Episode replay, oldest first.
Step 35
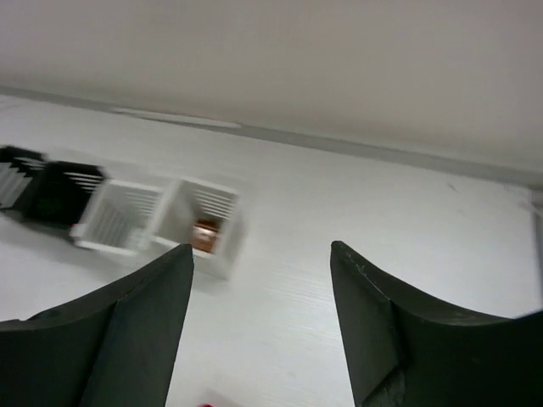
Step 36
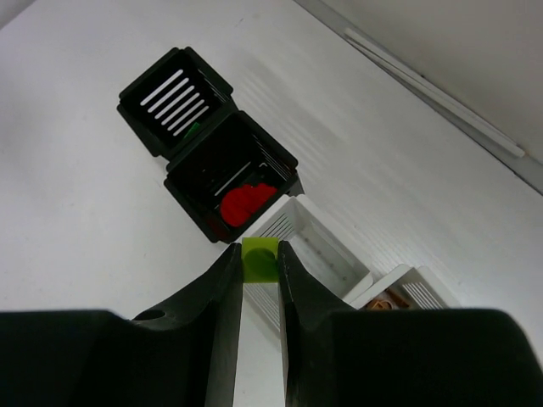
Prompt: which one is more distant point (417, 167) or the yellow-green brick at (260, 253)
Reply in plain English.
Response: Point (417, 167) sits farther back.

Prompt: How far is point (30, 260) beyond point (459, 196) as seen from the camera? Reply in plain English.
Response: By about 7.3 cm.

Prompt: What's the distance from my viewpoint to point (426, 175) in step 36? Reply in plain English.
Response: Point (426, 175) in step 36 sits about 33.2 cm away.

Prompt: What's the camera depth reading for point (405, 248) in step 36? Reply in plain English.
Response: Maybe 31.7 cm.

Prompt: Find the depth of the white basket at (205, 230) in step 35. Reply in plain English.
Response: About 46.5 cm from the camera.

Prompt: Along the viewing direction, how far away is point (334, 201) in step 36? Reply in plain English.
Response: 34.2 cm, roughly.

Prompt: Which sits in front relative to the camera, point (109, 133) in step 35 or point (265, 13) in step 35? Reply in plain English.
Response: The nearer one is point (265, 13) in step 35.

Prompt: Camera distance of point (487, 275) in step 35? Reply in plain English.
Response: Estimated at 43.6 cm.

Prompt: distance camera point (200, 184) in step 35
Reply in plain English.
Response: Maybe 39.4 cm.

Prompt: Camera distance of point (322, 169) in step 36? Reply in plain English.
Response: Point (322, 169) in step 36 sits about 35.4 cm away.

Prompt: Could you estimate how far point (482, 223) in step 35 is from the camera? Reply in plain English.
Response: The depth is 46.9 cm.

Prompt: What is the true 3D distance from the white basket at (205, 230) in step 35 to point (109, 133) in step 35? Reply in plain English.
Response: The distance is about 26.7 cm.

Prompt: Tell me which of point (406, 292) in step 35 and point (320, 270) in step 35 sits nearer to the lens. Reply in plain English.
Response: Point (406, 292) in step 35 is in front.

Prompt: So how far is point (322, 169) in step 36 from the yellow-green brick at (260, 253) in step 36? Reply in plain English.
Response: Estimated: 22.6 cm.

